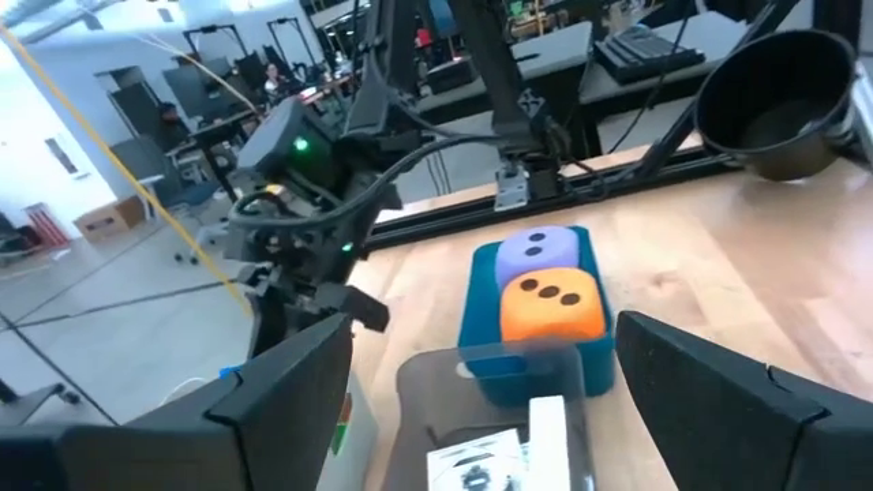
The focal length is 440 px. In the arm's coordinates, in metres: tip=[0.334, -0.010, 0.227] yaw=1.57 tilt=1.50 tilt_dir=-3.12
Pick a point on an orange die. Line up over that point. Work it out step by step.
Orange die: pixel (550, 300)
Where the gripper would land: below the image
Error right in the image ≈ 0.040 m
Error up in the image ≈ 0.215 m
Image right, in the arm's axes = (cos(yaw), sin(yaw)) = (cos(1.57), sin(1.57)) = (0.001, 1.000)
Image up, in the arm's axes = (-sin(yaw), cos(yaw)) = (-1.000, 0.001)
Move = error right × image right + error up × image up = 0.040 × (0.001, 1.000) + 0.215 × (-1.000, 0.001) = (-0.215, 0.040) m
Target = tip + move = (0.334, -0.010) + (-0.215, 0.040) = (0.119, 0.030) m
Length of the move = √((-0.215)² + 0.040²) = 0.219 m
Lined up before the move (within 0.02 m)? 0.219 ≥ 0.02, so no
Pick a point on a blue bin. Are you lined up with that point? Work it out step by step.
Blue bin: pixel (480, 325)
Where the gripper would land: below the image
Error right in the image ≈ -0.021 m
Error up in the image ≈ 0.230 m
Image right, in the arm's axes = (cos(yaw), sin(yaw)) = (cos(1.57), sin(1.57)) = (0.001, 1.000)
Image up, in the arm's axes = (-sin(yaw), cos(yaw)) = (-1.000, 0.001)
Move = error right × image right + error up × image up = -0.021 × (0.001, 1.000) + 0.230 × (-1.000, 0.001) = (-0.230, -0.021) m
Target = tip + move = (0.334, -0.010) + (-0.230, -0.021) = (0.104, -0.031) m
Length of the move = √((-0.230)² + (-0.021)²) = 0.231 m
Lined up (within 0.02 m)? 0.231 ≥ 0.02, so no
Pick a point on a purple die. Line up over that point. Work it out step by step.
Purple die: pixel (540, 247)
Where the gripper would land: below the image
Error right in the image ≈ 0.051 m
Error up in the image ≈ 0.299 m
Image right, in the arm's axes = (cos(yaw), sin(yaw)) = (cos(1.57), sin(1.57)) = (0.001, 1.000)
Image up, in the arm's axes = (-sin(yaw), cos(yaw)) = (-1.000, 0.001)
Move = error right × image right + error up × image up = 0.051 × (0.001, 1.000) + 0.299 × (-1.000, 0.001) = (-0.299, 0.051) m
Target = tip + move = (0.334, -0.010) + (-0.299, 0.051) = (0.035, 0.041) m
Length of the move = √((-0.299)² + 0.051²) = 0.303 m
Lined up before the move (within 0.02 m)? 0.303 ≥ 0.02, so no
